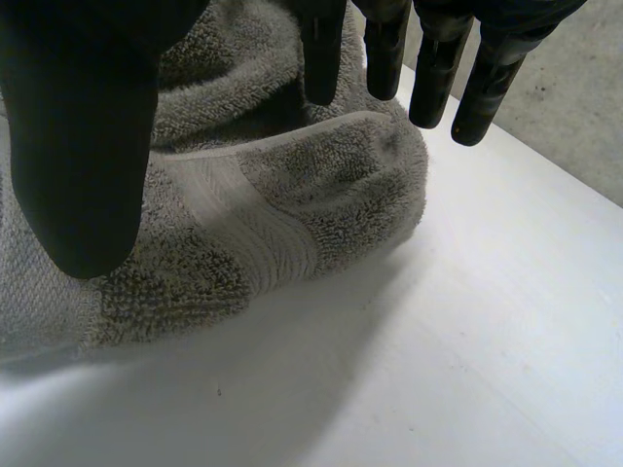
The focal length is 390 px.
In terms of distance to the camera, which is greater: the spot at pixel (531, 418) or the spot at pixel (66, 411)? The spot at pixel (531, 418) is deeper.
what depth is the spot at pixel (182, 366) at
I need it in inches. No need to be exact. Estimated at 5 inches.
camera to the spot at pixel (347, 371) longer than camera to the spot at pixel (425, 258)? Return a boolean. False
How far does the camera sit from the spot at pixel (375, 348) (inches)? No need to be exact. Depth: 7 inches.
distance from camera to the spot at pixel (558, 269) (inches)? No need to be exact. The spot at pixel (558, 269) sits about 11 inches away.
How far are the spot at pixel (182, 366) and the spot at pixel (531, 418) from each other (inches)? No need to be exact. About 6 inches.
